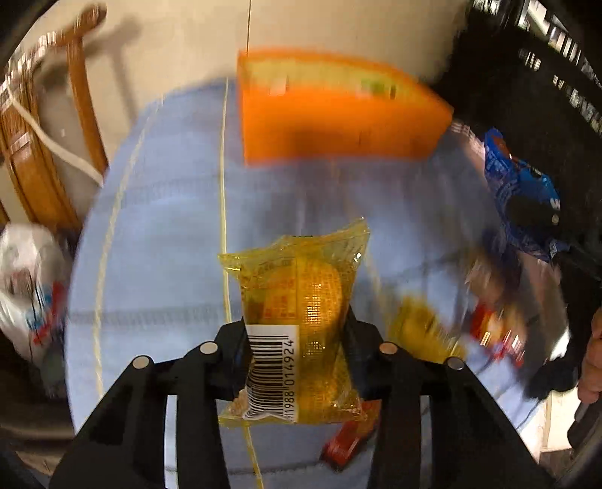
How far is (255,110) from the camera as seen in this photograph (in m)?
0.243

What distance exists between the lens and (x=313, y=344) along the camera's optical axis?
0.303 ft

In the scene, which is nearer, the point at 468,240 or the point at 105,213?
the point at 105,213

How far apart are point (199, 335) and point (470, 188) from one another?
0.534m

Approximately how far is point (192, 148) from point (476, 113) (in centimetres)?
59.7

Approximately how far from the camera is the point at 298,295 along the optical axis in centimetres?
9.4

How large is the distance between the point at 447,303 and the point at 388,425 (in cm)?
27.2

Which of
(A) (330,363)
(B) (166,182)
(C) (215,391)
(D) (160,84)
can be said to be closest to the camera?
(C) (215,391)

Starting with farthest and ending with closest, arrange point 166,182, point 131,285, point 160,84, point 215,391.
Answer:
1. point 160,84
2. point 166,182
3. point 131,285
4. point 215,391

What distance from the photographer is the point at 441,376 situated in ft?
0.203

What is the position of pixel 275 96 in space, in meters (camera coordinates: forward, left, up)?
(0.231, 0.028, 0.180)

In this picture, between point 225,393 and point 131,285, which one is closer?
point 225,393

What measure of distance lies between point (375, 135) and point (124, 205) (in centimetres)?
38.6

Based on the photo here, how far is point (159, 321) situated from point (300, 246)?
0.194 meters

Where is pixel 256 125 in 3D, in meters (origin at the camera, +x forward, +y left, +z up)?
(0.264, 0.055, 0.158)

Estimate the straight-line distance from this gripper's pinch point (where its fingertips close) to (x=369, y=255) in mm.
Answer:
168

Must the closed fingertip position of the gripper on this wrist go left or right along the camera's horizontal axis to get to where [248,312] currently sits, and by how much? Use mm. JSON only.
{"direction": "left", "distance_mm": 21}

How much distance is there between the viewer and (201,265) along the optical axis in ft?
0.785

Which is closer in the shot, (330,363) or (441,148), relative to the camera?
(330,363)

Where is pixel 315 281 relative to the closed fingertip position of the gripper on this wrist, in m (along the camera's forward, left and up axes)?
(-0.034, -0.007, 0.021)

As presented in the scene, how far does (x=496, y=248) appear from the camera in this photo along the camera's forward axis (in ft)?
1.015

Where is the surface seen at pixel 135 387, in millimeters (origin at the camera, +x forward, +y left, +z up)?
(50, 52, -44)

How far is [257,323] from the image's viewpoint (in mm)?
92

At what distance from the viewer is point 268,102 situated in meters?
0.237

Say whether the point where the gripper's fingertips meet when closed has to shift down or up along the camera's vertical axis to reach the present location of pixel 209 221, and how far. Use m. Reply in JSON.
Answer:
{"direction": "up", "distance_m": 0.067}

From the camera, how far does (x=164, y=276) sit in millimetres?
225

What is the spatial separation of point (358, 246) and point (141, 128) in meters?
0.497
